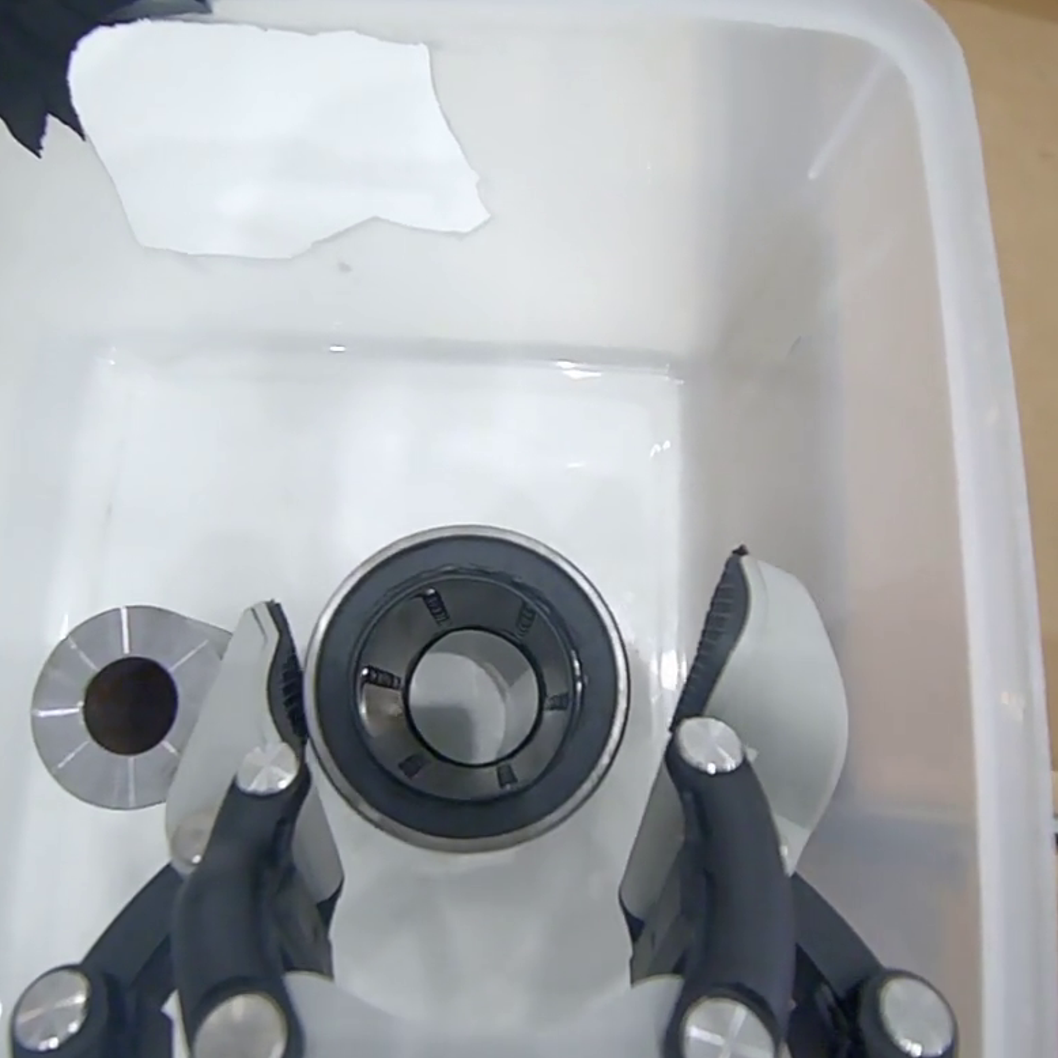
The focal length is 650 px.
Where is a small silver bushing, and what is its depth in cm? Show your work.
Location: (120, 709)
Opposite edges: (76, 797), (156, 607)
Apparent size = sqrt((156 - 76)^2 + (797 - 607)^2) = 206 px
Actual size ≈ 3.8 cm
Distance = focal length * actual size / apparent size = 650 * 3.8 / 206 = 12.0 cm
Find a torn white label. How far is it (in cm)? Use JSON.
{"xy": [275, 139], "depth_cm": 12.1}
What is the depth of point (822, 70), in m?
0.101
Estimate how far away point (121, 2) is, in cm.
9.6
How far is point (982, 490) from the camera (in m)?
0.082
